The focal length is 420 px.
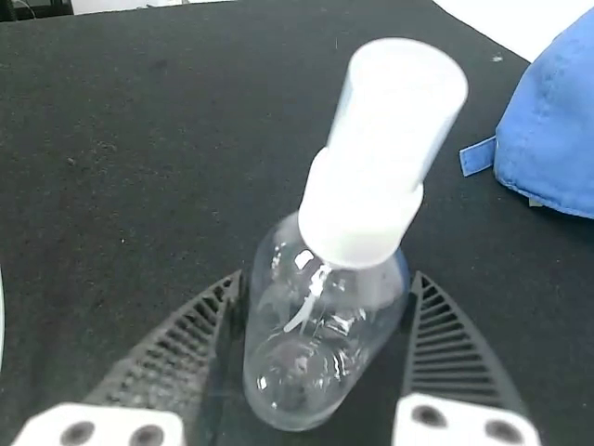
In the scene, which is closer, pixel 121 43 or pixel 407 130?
pixel 407 130

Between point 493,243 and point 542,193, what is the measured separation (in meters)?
0.040

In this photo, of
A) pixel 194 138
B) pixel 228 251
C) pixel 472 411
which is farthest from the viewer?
pixel 194 138

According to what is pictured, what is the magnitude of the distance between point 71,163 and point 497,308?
239 millimetres

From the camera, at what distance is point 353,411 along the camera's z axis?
6.51 inches

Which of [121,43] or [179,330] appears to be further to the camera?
[121,43]

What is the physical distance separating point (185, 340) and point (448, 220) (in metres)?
0.184

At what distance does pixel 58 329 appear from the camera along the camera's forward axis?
17.9 cm

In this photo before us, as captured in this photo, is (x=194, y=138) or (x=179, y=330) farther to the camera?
(x=194, y=138)

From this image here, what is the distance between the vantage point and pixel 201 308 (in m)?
0.110

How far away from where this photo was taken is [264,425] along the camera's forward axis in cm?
16.0

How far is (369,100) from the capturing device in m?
0.079

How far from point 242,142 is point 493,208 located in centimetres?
15.7

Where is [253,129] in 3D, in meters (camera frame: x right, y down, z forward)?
(-0.025, -0.059, 0.279)

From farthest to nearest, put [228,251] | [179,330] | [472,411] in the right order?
[228,251], [179,330], [472,411]

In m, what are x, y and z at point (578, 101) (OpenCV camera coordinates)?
(0.150, -0.061, 0.221)

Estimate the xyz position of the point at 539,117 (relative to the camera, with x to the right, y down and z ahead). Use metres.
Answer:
(0.141, -0.057, 0.241)

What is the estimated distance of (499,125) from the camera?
264 millimetres

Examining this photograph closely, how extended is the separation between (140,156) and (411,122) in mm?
207

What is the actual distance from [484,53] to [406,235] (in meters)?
0.257

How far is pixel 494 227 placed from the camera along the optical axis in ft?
0.785

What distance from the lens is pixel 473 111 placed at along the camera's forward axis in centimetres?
32.4

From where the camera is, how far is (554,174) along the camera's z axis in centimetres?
22.8
